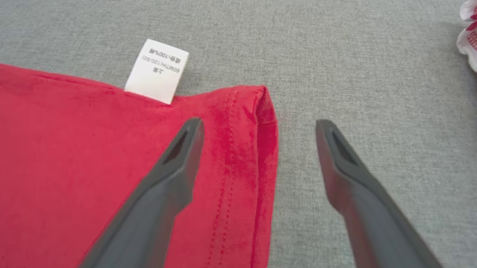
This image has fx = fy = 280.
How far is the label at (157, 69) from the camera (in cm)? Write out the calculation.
Actual span ≈ 3.1 cm
Edges: (147, 96), (167, 44)
Span in pixels = √((167 - 147)² + (96 - 44)²) = 56 px
Depth = focal length · actual span / span in pixels = 280 · 3.1 / 56 = 15.5 cm
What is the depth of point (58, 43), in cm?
19.5
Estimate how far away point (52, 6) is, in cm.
22.3
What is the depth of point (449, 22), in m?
0.219
